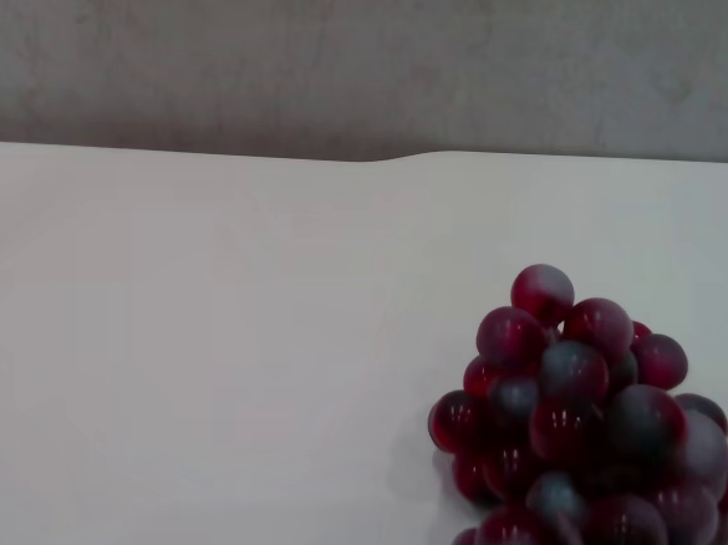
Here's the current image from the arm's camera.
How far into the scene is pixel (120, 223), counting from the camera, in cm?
Maybe 41 cm.
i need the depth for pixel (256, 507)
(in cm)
Depth: 24 cm.
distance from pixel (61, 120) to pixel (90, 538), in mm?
I get 365 mm.
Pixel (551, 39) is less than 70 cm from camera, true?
Yes
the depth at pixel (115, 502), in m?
Close to 0.24 m.
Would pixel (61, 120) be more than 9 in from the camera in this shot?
Yes
